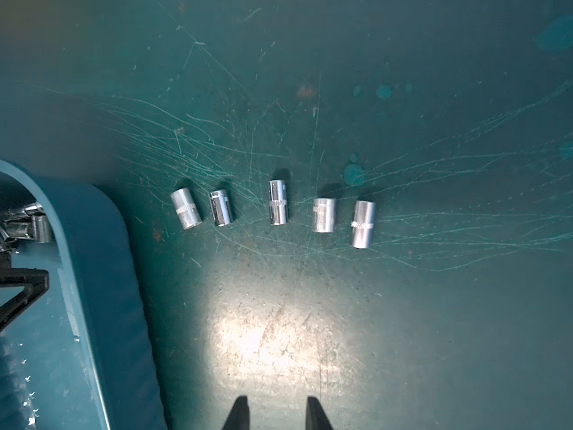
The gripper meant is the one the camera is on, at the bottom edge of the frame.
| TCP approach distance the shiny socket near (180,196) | 12 centimeters |
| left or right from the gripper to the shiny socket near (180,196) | left |
